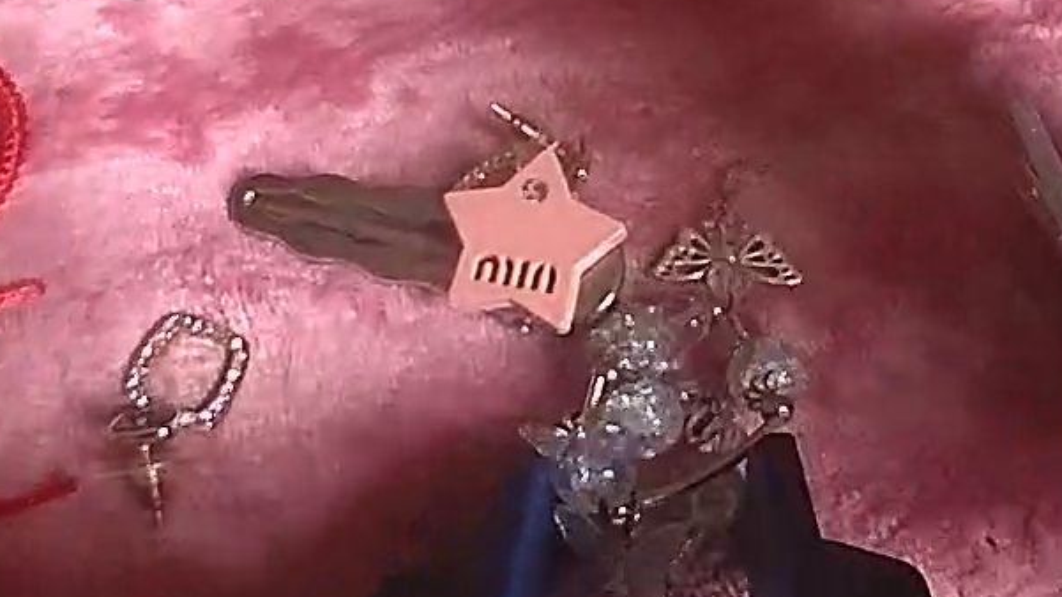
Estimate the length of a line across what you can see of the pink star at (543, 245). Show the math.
Physical size ≈ 2.2 cm
Edge pixels: (451, 289), (606, 216)
Size in pixels = sqrt((606 - 451)^2 + (289 - 216)^2) = 171 px
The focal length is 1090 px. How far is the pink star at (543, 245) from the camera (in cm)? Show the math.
Distance from the camera = focal length * physical size / size in pixels = 1090 * 2.2 / 171 = 14.0 cm
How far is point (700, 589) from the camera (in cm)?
12.0
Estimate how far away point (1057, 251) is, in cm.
16.2
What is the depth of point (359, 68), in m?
0.162
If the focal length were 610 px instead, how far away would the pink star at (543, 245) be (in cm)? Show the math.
Distance from the camera = focal length * physical size / size in pixels = 610 * 2.2 / 171 = 7.8 cm
